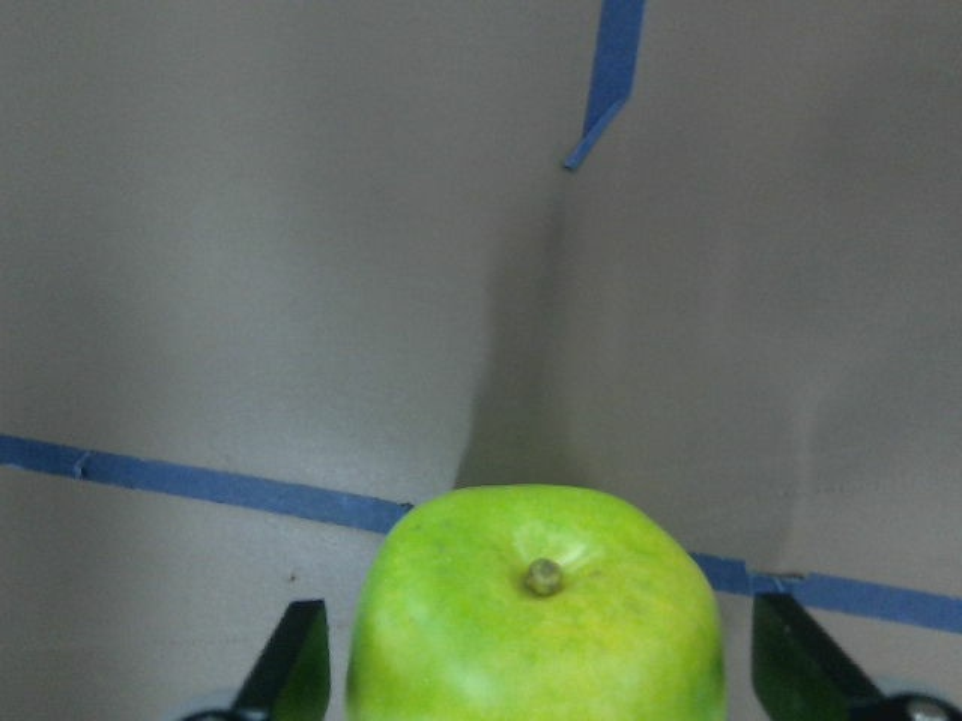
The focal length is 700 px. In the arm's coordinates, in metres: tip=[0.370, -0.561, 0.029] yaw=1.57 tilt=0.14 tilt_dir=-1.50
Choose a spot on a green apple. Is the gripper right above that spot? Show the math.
Green apple: at (519, 601)
Spot straight below the gripper: (544, 557)
Error right in the image: about -0.001 m
Error up in the image: about 0.016 m (measured in the arm's xy plane; from this camera angle, the point appears below the landing spot)
Image right, in the arm's axes = (cos(yaw), sin(yaw)) = (cos(1.57), sin(1.57)) = (0.001, 1.000)
Image up, in the arm's axes = (-sin(yaw), cos(yaw)) = (-1.000, 0.001)
Move = error right * image right + error up * image up = -0.001 * (0.001, 1.000) + 0.016 * (-1.000, 0.001) = (-0.016, -0.001) m
Goal = tip + move = (0.370, -0.561) + (-0.016, -0.001) = (0.354, -0.562) m
Distance to move = sqrt((-0.016)^2 + (-0.001)^2) = 0.016 m
Lined up (within 0.02 m)? 0.016 < 0.02, so yes
